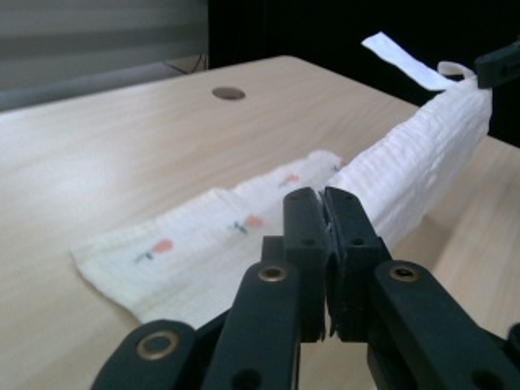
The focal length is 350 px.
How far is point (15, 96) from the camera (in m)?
1.588
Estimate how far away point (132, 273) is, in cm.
24.9
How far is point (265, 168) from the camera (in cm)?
38.0
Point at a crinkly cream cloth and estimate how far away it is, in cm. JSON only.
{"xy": [147, 262], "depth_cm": 25.9}
